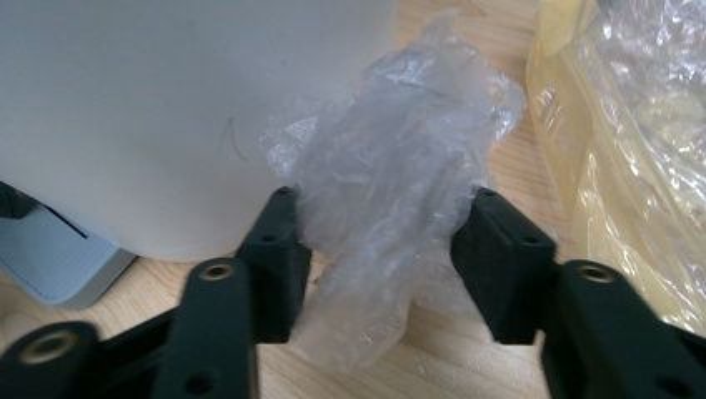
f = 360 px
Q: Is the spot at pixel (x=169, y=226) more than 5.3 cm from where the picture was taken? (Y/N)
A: Y.
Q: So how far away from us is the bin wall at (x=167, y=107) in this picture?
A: 8.6 cm.
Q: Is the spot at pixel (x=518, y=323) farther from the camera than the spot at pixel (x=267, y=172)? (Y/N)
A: N.
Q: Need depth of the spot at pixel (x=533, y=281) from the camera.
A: 7.1 cm.
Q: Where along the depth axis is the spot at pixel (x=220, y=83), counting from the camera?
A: 9.1 cm.
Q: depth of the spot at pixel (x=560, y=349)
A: 6.6 cm.
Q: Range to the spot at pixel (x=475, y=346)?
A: 13.2 cm.
